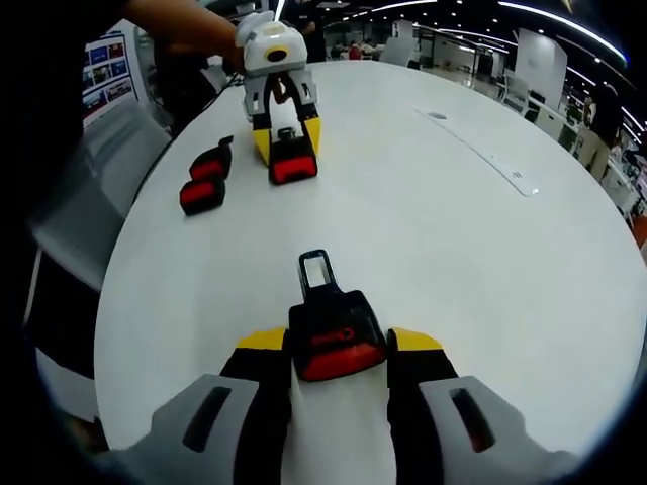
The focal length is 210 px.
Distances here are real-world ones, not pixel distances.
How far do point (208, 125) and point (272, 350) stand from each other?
0.576 m

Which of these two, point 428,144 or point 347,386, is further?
point 428,144

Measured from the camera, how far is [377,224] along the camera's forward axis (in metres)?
0.178

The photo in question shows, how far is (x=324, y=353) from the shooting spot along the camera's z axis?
0.096 m

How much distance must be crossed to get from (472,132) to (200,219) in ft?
1.542

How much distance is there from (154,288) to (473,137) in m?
0.513

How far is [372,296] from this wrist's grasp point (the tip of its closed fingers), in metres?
0.036

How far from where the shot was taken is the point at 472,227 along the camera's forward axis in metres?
0.169

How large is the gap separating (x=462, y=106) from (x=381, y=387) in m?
0.660

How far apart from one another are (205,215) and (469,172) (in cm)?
32.2

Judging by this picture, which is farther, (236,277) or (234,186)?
(234,186)

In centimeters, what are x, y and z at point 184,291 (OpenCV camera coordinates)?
(-12.4, 4.6, 14.8)

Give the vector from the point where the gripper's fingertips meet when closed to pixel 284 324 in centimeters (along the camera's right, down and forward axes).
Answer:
(-3.4, -0.5, 0.4)

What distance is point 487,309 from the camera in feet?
0.393

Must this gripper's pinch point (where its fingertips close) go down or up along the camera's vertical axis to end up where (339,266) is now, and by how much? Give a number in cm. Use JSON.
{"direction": "up", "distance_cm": 4.1}

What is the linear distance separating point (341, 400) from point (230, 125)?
1.679 ft

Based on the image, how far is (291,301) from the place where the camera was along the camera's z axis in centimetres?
14.1

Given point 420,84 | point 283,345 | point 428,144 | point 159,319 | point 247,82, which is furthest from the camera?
point 420,84

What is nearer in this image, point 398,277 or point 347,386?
point 347,386

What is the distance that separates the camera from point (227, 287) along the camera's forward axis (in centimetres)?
15.0

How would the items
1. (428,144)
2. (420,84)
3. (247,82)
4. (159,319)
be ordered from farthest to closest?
(420,84) > (428,144) > (247,82) > (159,319)

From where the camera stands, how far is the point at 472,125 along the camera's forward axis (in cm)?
33.8

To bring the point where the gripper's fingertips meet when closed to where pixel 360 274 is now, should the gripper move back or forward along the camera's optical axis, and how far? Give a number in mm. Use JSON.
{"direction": "forward", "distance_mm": 25}

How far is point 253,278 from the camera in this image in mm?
154

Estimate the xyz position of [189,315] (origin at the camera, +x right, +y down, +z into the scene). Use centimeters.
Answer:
(-11.1, 6.2, 13.4)

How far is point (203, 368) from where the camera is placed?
10.8 cm

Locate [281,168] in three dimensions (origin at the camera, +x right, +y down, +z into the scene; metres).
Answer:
(-0.050, -0.073, 0.211)
